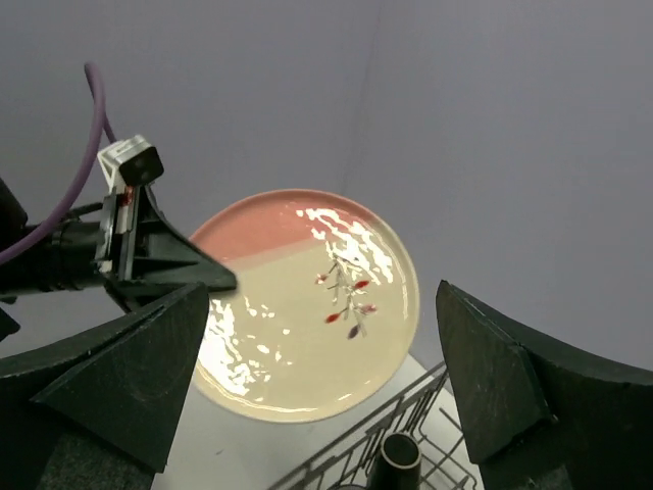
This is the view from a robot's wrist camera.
[request] From where this photo was taken, how far away is the spot at pixel x=553, y=118 (cm)?
[reply] about 48.1 centimeters
[request] Estimate the camera's range to the spot at pixel x=582, y=58. [cm]
[reply] about 44.2 centimeters
[request] Camera-to-spot at pixel x=221, y=344 range (cm)?
[reply] about 30.7 centimeters
[request] distance from camera to the spot at pixel x=555, y=60 (cm)?
[reply] about 46.3 centimeters
[request] From where this photo was taken, how far away is the spot at pixel x=99, y=320 (cm)?
[reply] about 63.6 centimeters
[request] depth from camera for the spot at pixel x=510, y=168
[cm]
[reply] about 53.8 centimeters
[request] How far off is the spot at pixel x=99, y=320 from the spot at pixel x=221, y=344 (cm)?
[reply] about 44.1 centimeters
